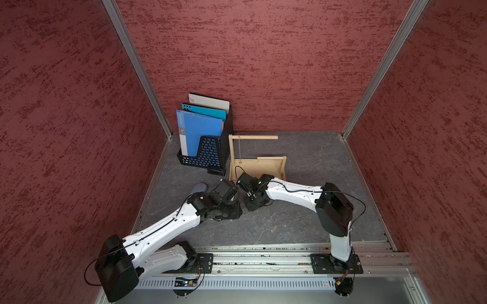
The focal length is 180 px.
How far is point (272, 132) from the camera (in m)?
1.248
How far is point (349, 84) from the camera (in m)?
0.993
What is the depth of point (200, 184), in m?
0.983
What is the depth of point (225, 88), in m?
1.008
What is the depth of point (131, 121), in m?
0.878
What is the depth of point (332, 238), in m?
0.577
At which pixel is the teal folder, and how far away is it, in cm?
(207, 112), 91.9 cm
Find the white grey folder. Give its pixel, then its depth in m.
(202, 100), 0.998 m
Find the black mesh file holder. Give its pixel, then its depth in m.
(214, 154), 0.942 m
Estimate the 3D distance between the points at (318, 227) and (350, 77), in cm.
77.5
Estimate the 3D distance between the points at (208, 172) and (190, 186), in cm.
12.1
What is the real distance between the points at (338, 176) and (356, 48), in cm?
64.9
